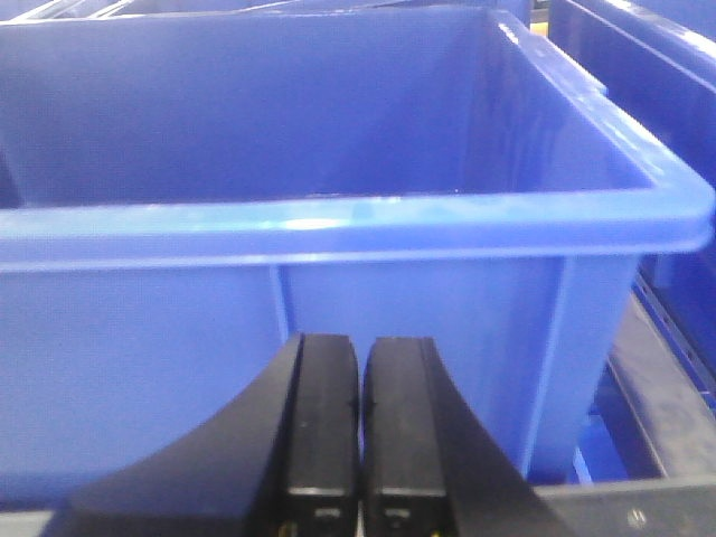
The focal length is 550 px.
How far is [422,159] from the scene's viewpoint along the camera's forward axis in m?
0.518

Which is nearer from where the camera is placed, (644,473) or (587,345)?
(587,345)

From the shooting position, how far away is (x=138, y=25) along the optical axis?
465 mm

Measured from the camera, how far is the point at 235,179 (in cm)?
52.3

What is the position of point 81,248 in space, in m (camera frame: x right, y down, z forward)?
(-0.086, 0.002, 0.182)

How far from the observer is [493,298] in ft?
0.687

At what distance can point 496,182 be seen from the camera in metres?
0.405

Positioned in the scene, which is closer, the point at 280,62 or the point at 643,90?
the point at 643,90

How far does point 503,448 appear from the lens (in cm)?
26.2

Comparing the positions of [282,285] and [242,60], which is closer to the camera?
[282,285]

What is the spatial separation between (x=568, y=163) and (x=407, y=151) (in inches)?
10.20

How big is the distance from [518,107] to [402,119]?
16.9 cm

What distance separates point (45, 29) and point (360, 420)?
0.492 m

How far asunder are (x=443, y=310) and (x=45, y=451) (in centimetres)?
19.9

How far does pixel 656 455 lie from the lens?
10.29 inches

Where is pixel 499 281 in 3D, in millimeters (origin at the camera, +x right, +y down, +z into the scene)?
(57, 14, 204)

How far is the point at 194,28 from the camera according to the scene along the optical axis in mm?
469

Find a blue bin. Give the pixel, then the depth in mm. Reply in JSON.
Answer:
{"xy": [337, 235], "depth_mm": 177}
